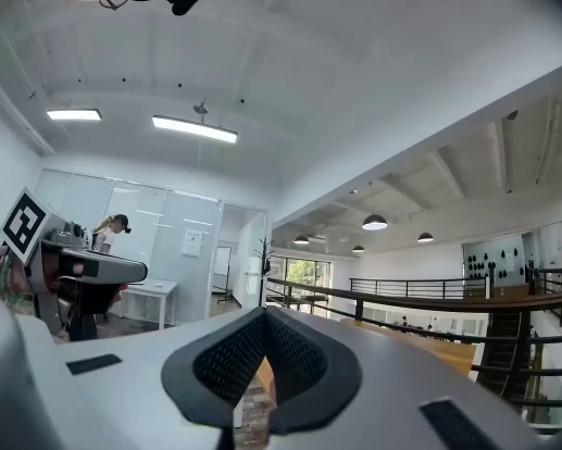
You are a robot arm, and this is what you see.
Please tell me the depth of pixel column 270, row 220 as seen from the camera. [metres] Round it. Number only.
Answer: 3.5
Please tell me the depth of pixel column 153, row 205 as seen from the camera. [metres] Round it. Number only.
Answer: 2.5
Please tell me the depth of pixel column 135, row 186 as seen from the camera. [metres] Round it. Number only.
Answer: 2.4
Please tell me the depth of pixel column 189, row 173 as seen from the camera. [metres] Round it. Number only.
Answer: 2.9
